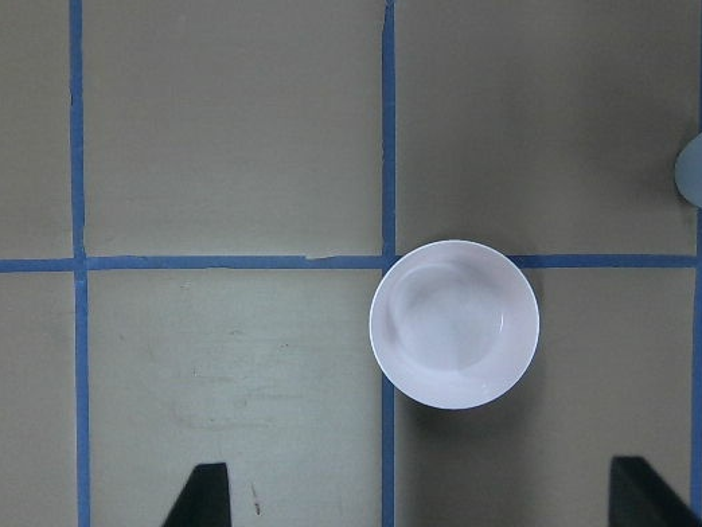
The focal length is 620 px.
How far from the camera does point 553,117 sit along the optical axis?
1.545ft

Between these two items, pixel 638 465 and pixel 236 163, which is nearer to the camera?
pixel 638 465

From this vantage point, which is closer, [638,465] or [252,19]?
[638,465]

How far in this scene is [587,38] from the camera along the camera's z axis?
0.466m

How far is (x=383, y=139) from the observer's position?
1.567 feet

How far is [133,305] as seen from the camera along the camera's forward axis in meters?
0.494

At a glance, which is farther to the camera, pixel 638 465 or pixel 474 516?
pixel 474 516

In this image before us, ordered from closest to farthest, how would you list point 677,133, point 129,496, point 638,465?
point 638,465, point 677,133, point 129,496

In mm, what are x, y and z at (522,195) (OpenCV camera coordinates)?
(132, -52, 476)

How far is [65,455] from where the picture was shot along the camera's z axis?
50.4 centimetres

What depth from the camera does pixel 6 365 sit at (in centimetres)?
50.1

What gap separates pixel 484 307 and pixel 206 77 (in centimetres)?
27.8

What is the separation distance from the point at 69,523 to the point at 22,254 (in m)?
0.217

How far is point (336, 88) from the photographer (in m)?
0.477

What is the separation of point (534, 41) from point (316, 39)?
0.545 ft

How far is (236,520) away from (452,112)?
1.190 feet

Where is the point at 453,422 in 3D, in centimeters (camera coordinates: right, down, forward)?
(8.0, 12.4, 48.8)

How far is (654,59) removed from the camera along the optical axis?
46.5 centimetres

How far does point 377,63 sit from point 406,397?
10.20 inches

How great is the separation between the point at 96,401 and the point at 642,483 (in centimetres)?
45.8

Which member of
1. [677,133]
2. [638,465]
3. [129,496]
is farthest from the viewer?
[129,496]

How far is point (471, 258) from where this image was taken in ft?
1.497

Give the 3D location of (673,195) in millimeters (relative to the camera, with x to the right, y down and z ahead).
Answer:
(247, -52, 471)
